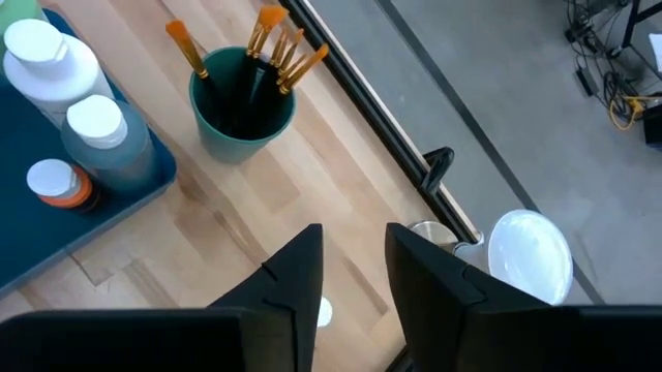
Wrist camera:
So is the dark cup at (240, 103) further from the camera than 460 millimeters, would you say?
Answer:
No
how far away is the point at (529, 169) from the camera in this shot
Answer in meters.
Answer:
1.813 meters
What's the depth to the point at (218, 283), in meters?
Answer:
0.352 meters
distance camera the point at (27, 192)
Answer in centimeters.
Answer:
30.7 centimeters
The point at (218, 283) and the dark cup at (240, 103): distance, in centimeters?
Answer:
18.7 centimeters
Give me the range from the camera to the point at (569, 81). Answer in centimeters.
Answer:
211.8 centimeters
